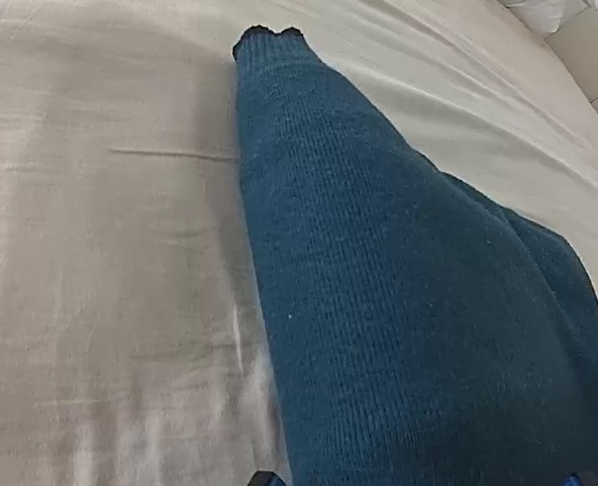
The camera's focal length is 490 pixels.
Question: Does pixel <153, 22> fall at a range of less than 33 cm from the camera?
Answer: Yep.

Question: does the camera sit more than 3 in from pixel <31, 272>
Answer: Yep.

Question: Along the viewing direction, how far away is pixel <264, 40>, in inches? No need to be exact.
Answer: 10 in.

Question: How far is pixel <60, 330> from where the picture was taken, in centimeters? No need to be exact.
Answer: 14 cm.

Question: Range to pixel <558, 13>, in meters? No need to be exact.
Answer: 1.09 m.

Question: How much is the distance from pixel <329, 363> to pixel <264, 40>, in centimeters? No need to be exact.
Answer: 20 cm.

